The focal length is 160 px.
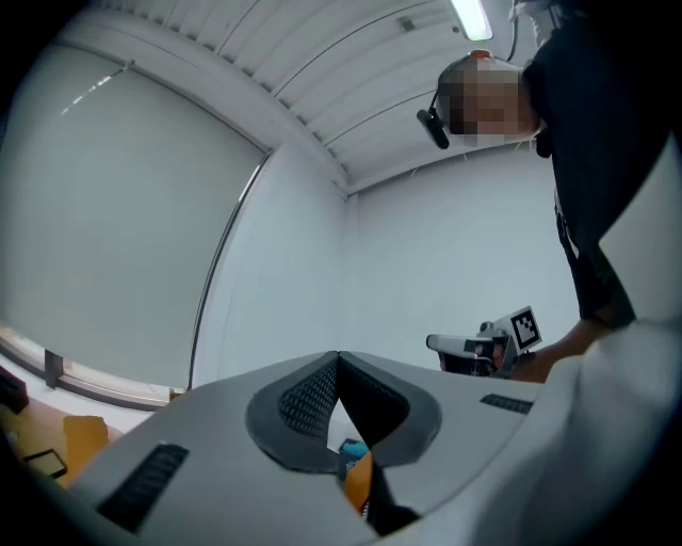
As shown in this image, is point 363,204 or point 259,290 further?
point 363,204

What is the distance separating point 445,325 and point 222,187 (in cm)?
175.7

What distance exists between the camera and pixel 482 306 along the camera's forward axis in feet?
2.726

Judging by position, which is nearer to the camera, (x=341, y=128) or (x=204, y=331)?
(x=204, y=331)

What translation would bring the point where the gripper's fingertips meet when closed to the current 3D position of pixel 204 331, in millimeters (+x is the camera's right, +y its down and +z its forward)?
(-697, 237, 534)

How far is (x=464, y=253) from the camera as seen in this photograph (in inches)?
39.01

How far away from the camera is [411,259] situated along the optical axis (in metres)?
1.208

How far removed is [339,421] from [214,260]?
1448 mm

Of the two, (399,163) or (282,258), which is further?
(399,163)

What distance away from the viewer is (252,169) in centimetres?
104.0

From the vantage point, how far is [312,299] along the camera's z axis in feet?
3.936

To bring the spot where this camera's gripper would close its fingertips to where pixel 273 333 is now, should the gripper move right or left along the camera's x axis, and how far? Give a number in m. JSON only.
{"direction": "left", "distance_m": 0.418}

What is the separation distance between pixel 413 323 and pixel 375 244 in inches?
29.87

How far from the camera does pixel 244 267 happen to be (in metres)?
0.824

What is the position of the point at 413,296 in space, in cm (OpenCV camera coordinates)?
(53.8, 17.0, 111.4)

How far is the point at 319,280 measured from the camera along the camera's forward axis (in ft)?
4.200

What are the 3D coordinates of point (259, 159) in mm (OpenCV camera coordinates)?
(-676, -955, 1093)

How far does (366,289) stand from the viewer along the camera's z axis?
1.355m

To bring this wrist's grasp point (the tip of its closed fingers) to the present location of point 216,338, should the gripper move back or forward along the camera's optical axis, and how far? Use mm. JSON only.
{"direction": "forward", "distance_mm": 540}

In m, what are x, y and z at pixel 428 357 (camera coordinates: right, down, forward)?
(0.585, 0.558, 0.920)

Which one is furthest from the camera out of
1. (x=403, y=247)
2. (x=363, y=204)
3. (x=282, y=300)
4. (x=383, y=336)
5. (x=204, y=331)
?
(x=363, y=204)

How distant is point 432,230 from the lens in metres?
1.177

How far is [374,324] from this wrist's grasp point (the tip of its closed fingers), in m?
1.183

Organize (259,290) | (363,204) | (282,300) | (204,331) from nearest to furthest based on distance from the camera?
(204,331) → (259,290) → (282,300) → (363,204)

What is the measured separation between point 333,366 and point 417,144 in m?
1.946

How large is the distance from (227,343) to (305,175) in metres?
1.402

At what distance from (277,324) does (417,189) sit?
5.425ft
